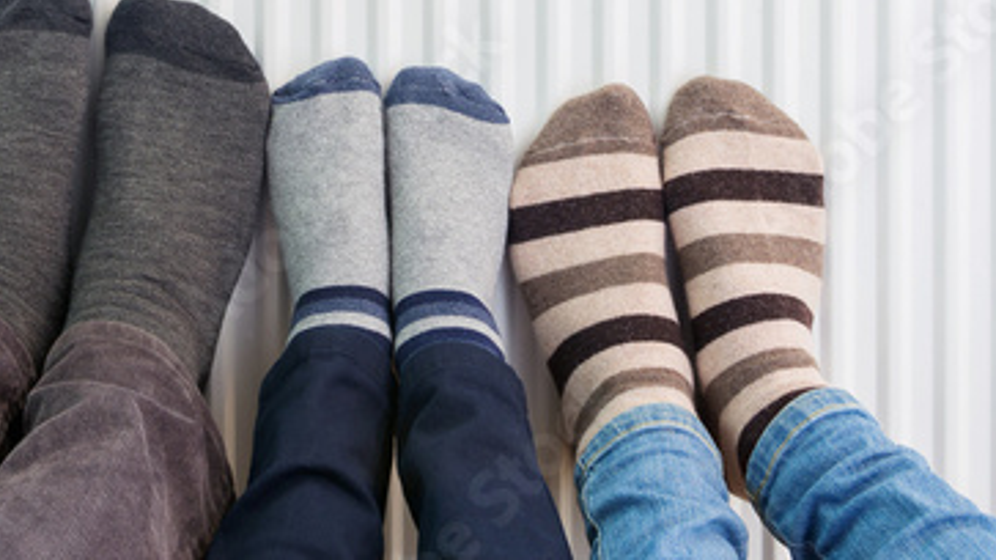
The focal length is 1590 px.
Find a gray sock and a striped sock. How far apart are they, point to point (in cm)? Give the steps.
Gray sock: pixel (9, 146), depth ≈ 88.8 cm
Striped sock: pixel (744, 253), depth ≈ 89.0 cm
Offset across the image ≈ 41.4 cm
Depth offset = 89.0 − 88.8 = 0.2 cm
Total distance = √(offset across the image² + depth offset²) = √(41.4² + 0.2²) = 41.4 cm
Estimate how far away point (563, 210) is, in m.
0.906
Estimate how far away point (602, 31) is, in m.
0.881
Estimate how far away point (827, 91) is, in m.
0.885
